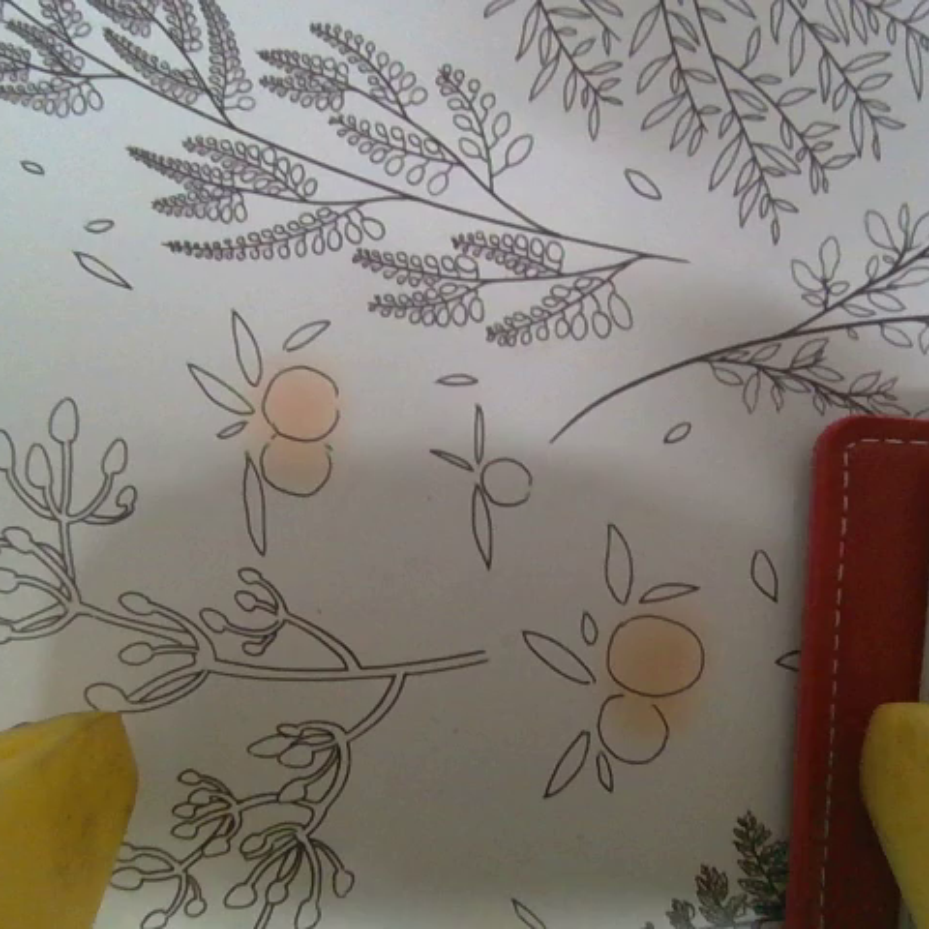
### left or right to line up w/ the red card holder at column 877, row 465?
Right

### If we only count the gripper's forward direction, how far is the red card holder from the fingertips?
~1.9 cm

